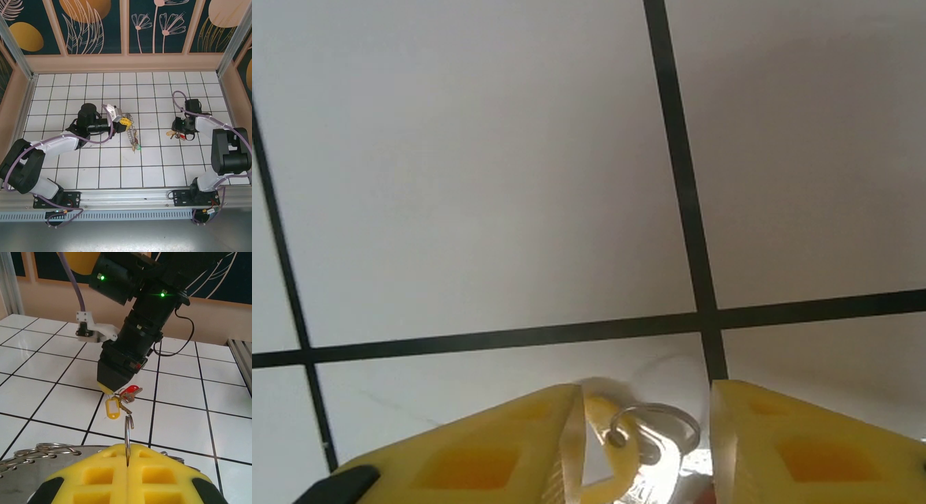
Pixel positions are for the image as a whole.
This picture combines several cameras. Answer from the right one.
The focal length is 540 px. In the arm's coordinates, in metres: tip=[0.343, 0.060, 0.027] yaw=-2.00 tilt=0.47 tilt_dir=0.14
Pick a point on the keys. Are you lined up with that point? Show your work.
Keys: pixel (660, 458)
Going straight down, the gripper lands at: (667, 375)
Error right in the image ≈ -0.002 m
Error up in the image ≈ -0.018 m
Image right, in the arm's axes = (cos(yaw), sin(yaw)) = (cos(-2.00), sin(-2.00)) = (-0.416, -0.909)
Image up, in the arm's axes = (-sin(yaw), cos(yaw)) = (0.909, -0.416)
Move = error right × image right + error up × image up = -0.002 × (-0.416, -0.909) + (-0.018) × (0.909, -0.416) = (-0.016, 0.009) m
Goal = tip + move = (0.343, 0.060) + (-0.016, 0.009) = (0.327, 0.069) m
Distance to move = √((-0.016)² + 0.009²) = 0.018 m
Lined up (within 0.02 m)? 0.018 < 0.02, so yes
